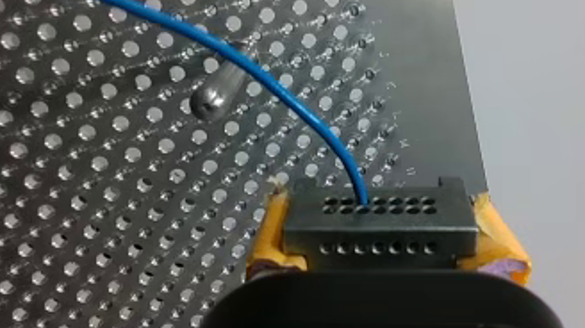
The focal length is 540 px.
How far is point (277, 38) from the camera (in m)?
0.322
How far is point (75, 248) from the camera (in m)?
0.336
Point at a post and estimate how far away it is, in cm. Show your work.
Pixel: (216, 98)
Edges: (203, 82), (231, 102)
Size in pixels = √((231 - 203)² + (102 - 82)²) = 34 px
Actual size ≈ 1.1 cm
Distance = focal length × actual size / size in pixels = 540 × 1.1 / 34 = 17.5 cm
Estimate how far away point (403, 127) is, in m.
0.348
